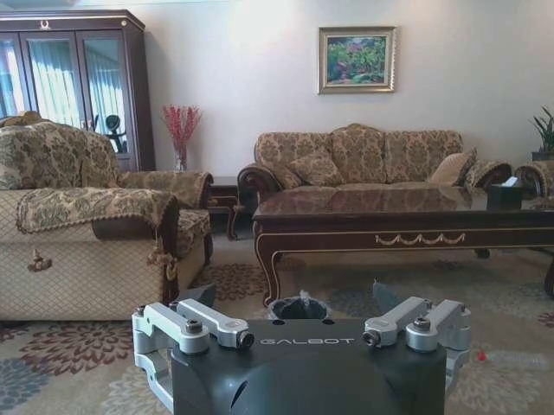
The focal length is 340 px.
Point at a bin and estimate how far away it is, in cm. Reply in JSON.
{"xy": [299, 309], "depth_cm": 132.0}
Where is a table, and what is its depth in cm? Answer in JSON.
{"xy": [397, 216], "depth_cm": 166.7}
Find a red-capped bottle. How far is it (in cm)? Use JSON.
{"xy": [503, 355], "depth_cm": 131.2}
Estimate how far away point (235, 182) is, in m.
3.009
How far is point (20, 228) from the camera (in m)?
1.344
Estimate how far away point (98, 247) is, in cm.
148.8
